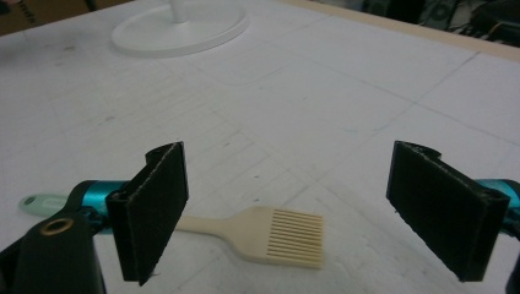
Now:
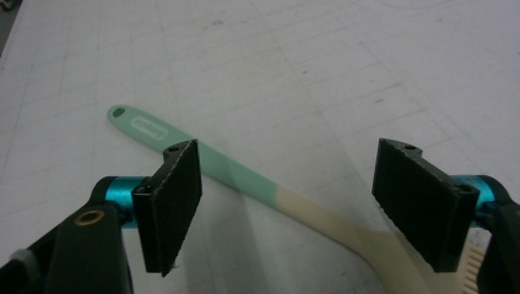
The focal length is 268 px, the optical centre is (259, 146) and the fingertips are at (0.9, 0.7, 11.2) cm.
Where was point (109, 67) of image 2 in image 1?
[16, 170]
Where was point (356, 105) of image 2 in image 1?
[212, 151]
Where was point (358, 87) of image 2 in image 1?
[213, 139]
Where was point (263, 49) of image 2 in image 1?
[146, 130]
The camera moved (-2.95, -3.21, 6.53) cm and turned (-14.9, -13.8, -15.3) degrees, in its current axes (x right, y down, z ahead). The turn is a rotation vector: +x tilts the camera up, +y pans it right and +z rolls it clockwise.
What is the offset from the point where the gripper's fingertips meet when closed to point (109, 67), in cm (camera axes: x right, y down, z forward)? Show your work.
In image 1: (16, 170)
Lens distortion: small
Without the rotation = (16, 170) rotated by (14.9, 13.8, 15.3) degrees = (118, 53)
Disparity in y = 53 - 67 = -14 px
Pixels from centre = 53 - 146 = -93 px
Depth = (focal length × move down - pixels from centre × move ahead) / disparity = (268 × (-3.21) - (-93) × 6.53) / (-14) = (-860.28 - (-607.29)) / (-14) = -252.99 / (-14) = 18.1 cm
Right of the camera = (x - centre x) × depth / focal length = (109 - 259) × 18.1 / 268 = -10.1 cm
Down from the camera = (y - centre y) × depth / focal length = (67 - 146) × 18.1 / 268 = -5.3 cm
From the fingertips = (right, down, depth) - fingertips = (-10.1, -5.3, 18.1) - (0.9, 0.7, 11.2) = (-11.0, -6.0, 6.9) cm
Would closing now pinch that exact spot? no
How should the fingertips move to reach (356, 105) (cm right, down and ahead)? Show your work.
In image 1: (212, 151)
Lens distortion: small
Without the rotation = (212, 151) rotated by (14.9, 13.8, 15.3) degrees = (286, 77)
Disparity in x = 286 - 356 = -70 px
Pixels from centre = 286 - 259 = 27 px
Depth = (focal length × move right - pixels from centre × move ahead) / disparity = (268 × (-2.95) - 27 × 6.53) / (-70) = (-790.6 - 176.31) / (-70) = -966.91 / (-70) = 13.8 cm
Right of the camera = (x - centre x) × depth / focal length = (356 - 259) × 13.8 / 268 = 5.0 cm
Down from the camera = (y - centre y) × depth / focal length = (105 - 146) × 13.8 / 268 = -2.1 cm
From the fingertips = (right, down, depth) - fingertips = (5.0, -2.1, 13.8) - (0.9, 0.7, 11.2) = (4.1, -2.8, 2.6) cm
Would closing now pinch that exact spot? no
